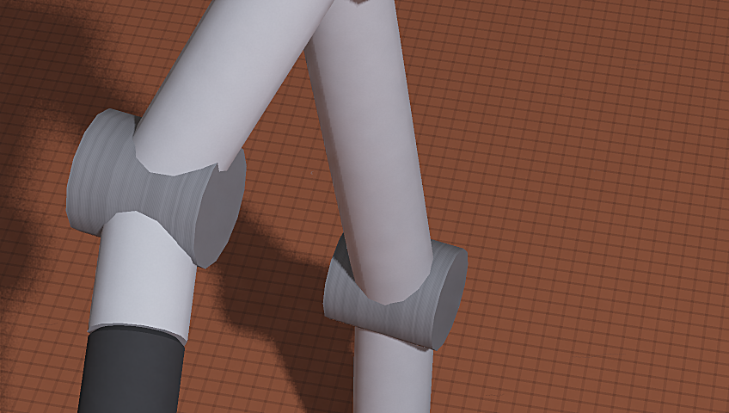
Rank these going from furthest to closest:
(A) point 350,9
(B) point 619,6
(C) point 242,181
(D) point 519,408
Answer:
(B) point 619,6, (D) point 519,408, (C) point 242,181, (A) point 350,9

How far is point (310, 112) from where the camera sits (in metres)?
1.675

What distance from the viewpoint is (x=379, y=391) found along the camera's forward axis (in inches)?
51.94

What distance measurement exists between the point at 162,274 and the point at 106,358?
0.045 metres

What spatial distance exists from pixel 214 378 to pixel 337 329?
0.292ft

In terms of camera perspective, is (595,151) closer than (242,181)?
No

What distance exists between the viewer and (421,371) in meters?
1.316

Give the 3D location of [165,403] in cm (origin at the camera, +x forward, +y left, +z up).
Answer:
(102.4, 8.7, -8.6)

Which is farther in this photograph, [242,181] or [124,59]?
[124,59]

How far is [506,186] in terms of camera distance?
1.624 meters

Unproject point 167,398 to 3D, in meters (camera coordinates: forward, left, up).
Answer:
(1.025, 0.086, -0.084)

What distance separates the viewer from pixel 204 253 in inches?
41.51

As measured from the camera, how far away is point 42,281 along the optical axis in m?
1.550

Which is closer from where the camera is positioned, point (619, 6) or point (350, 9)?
point (350, 9)

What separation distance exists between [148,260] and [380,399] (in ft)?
1.053

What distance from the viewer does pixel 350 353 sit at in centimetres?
150.9

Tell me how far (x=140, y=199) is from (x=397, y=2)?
753 millimetres

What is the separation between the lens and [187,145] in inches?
40.46

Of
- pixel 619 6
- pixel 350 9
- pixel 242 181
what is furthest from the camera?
pixel 619 6

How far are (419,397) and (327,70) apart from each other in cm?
32.3

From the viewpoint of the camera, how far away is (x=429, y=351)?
4.307ft

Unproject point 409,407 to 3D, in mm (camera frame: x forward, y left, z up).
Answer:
(1331, -26, -114)

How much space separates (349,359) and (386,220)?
1.112 feet
